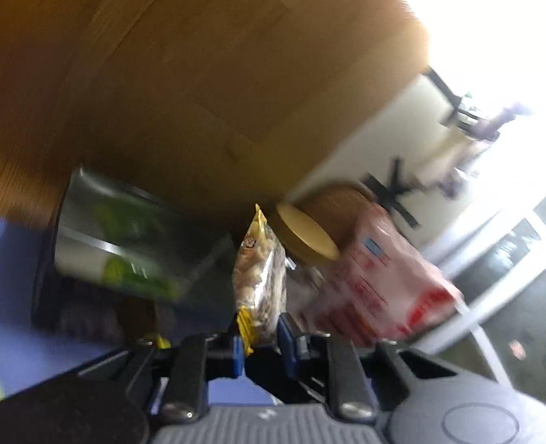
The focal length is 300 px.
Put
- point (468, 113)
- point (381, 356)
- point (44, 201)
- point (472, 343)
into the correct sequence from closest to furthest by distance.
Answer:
point (381, 356), point (44, 201), point (468, 113), point (472, 343)

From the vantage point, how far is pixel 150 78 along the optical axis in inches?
8.53

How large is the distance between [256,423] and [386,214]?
416 mm

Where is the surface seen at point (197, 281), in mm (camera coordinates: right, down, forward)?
(-66, 50, 252)

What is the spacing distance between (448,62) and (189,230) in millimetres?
375

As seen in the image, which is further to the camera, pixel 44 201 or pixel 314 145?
pixel 314 145

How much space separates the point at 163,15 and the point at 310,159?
22.6cm

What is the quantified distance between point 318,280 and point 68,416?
1.050 feet

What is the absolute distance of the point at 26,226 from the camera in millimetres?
223

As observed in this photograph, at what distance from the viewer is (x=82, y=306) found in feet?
0.55

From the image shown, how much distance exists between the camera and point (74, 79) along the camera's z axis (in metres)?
0.19

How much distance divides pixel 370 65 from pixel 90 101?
26.7 centimetres

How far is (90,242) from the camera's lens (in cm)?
18.6

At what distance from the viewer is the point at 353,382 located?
0.07 meters

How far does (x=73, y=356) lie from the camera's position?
183mm

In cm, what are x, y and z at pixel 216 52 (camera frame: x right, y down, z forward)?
(-4.5, -14.2, 22.0)

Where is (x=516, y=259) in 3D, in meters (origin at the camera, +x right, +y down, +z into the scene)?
(0.539, 0.068, 0.502)

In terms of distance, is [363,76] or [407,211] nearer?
[363,76]

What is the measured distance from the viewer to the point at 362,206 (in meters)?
0.42

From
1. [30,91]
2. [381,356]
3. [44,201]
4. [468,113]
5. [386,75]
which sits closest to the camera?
[381,356]

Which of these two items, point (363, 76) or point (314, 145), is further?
point (314, 145)

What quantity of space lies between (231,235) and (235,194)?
2.27 inches

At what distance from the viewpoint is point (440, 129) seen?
1.247 ft
